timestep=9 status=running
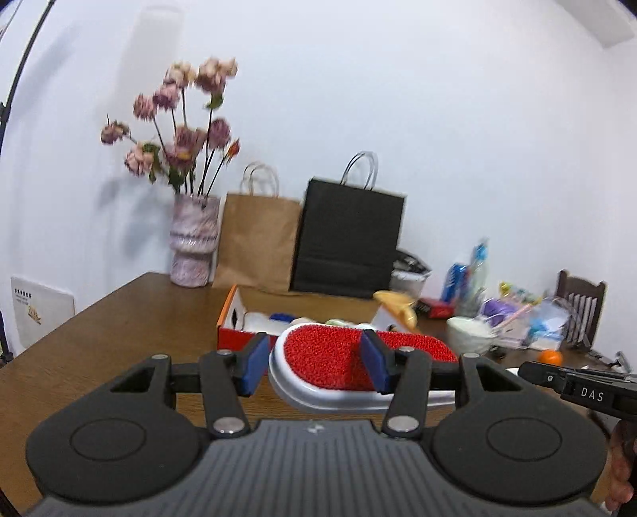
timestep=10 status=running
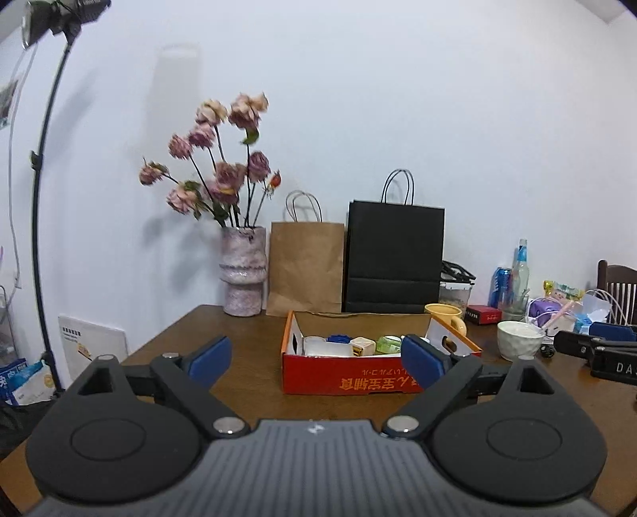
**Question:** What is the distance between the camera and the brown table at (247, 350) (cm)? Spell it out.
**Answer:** Fifty-eight centimetres

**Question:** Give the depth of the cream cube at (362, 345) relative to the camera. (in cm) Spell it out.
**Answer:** Fifty-six centimetres

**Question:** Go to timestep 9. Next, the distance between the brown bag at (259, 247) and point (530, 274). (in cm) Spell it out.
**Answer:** One hundred two centimetres

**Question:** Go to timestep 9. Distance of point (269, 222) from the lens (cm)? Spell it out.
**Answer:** Seventy-seven centimetres

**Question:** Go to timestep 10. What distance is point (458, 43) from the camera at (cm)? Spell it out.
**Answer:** Seventy-five centimetres

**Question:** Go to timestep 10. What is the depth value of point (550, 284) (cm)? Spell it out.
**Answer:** Seventy-nine centimetres

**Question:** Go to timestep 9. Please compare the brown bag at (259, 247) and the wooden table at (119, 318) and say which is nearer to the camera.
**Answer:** The wooden table

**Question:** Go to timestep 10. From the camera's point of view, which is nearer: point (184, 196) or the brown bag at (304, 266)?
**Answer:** Point (184, 196)

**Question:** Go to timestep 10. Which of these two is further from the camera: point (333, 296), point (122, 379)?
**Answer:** Point (333, 296)

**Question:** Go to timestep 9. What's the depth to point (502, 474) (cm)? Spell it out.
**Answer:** Four centimetres

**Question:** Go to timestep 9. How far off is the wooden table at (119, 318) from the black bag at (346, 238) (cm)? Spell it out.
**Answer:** Fifty-six centimetres

